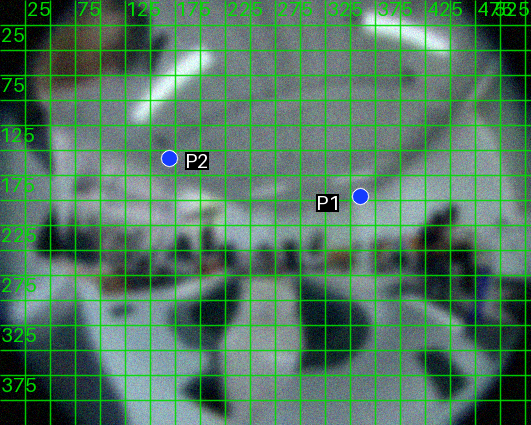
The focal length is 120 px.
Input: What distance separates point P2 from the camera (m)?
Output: 1.90
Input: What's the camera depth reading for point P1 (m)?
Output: 4.30
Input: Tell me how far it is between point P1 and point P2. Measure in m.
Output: 6.08
